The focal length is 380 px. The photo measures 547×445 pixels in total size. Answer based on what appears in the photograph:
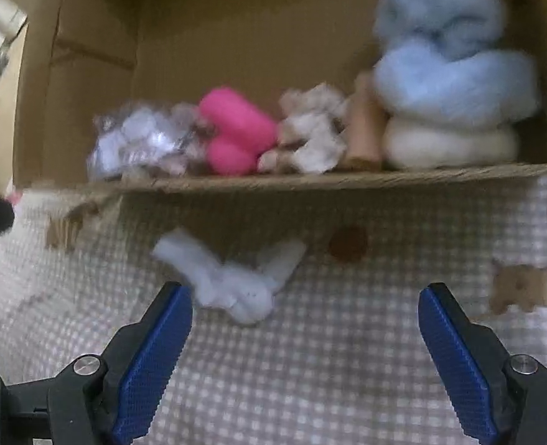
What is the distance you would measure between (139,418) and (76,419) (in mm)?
17

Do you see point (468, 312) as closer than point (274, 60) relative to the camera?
Yes

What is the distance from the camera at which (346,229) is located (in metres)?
0.199

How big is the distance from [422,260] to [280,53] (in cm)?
14.7

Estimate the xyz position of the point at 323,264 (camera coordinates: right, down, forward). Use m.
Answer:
(0.025, 0.021, 0.194)

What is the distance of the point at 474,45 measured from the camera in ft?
0.462

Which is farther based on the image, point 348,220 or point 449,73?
point 348,220

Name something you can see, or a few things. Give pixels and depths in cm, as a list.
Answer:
- bedspread [373,412]: 14.5 cm
- cardboard box [373,178]: 10.7 cm
- small white cloth [235,278]: 18.0 cm

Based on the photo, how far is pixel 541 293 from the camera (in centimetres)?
13.9

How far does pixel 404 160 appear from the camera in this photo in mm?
161

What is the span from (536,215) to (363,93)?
110 millimetres

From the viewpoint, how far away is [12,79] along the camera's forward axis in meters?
1.724

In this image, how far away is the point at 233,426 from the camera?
160 mm

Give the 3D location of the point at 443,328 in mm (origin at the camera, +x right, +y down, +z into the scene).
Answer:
(44, 29, 92)

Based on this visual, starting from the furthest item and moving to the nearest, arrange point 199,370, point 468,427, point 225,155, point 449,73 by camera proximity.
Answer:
point 225,155, point 199,370, point 449,73, point 468,427

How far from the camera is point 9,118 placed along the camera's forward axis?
152.7 cm

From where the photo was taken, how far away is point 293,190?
21.8 centimetres

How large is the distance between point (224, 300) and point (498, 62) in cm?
16.3
